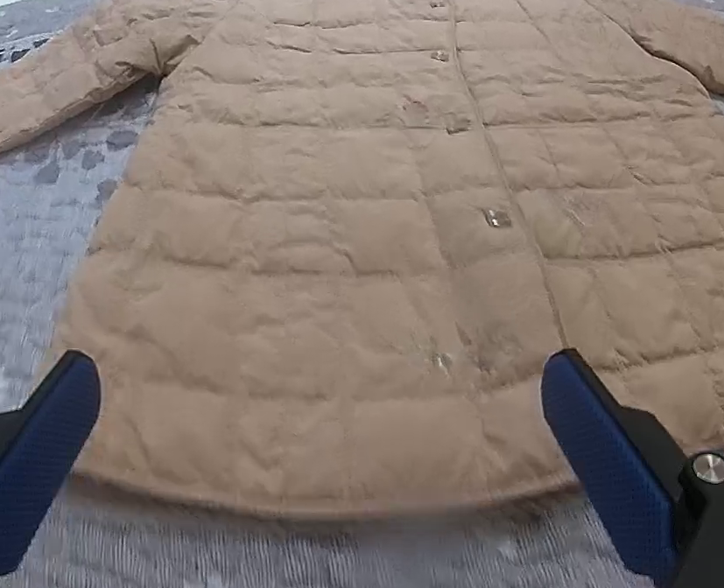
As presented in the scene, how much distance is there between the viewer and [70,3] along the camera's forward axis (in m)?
0.550

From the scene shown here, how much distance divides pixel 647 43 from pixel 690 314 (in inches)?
12.71

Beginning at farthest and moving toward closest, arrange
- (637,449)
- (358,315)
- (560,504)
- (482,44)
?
(482,44), (358,315), (560,504), (637,449)

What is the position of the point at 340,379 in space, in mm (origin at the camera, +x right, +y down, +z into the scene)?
(-10, 39, 248)

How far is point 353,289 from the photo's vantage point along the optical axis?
10.88 inches

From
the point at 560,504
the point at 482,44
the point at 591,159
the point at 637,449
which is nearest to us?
the point at 637,449

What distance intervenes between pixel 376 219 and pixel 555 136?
15.4cm

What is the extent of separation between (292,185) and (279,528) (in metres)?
0.197

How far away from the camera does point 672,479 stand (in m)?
0.074

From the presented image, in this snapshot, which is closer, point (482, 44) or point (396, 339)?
point (396, 339)

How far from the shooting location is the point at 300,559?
211mm

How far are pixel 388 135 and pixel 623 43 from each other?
286 millimetres

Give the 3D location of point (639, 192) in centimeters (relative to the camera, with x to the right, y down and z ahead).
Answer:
(18.6, -6.1, 32.2)

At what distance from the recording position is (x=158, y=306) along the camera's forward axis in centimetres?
26.3

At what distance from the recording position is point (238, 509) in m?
0.216

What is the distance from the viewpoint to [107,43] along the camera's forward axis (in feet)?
1.397

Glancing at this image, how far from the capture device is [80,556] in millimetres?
203

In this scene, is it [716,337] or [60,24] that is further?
[60,24]

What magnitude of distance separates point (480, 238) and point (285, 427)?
0.483ft

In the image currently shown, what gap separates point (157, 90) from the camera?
41.2cm

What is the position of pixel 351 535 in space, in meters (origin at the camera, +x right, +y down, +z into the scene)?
(-0.003, 0.106, 0.219)

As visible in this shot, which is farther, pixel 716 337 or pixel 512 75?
pixel 512 75

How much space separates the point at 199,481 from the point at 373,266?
140mm
